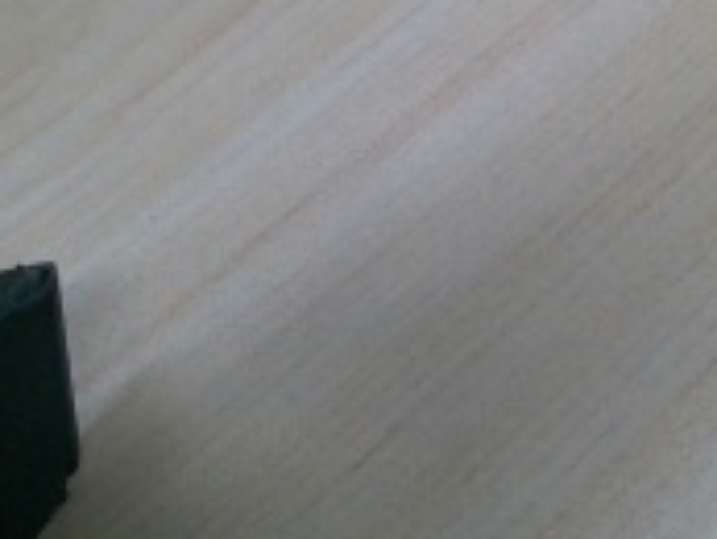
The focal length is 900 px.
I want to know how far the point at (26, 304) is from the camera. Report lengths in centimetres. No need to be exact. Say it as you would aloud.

eight centimetres

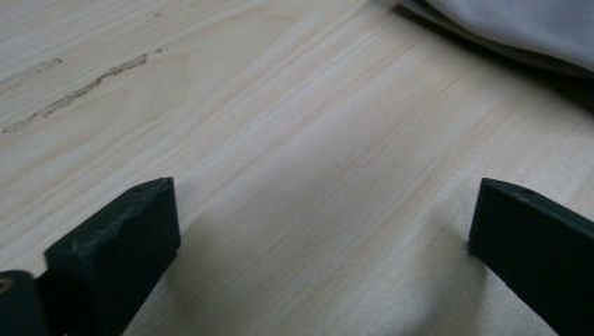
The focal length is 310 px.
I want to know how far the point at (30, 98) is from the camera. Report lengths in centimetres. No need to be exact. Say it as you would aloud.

thirteen centimetres

